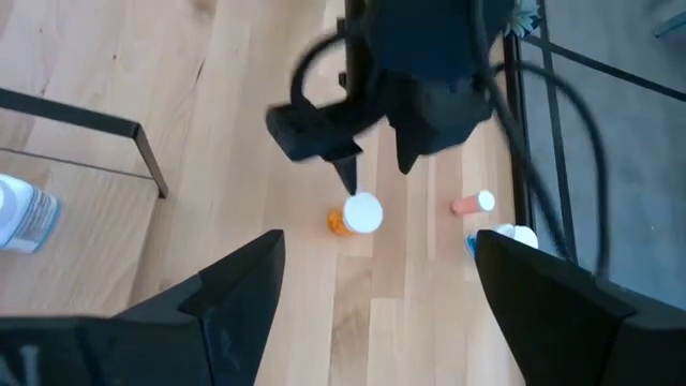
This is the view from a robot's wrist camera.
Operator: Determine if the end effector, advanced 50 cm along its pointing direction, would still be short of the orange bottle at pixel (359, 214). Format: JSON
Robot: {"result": false}
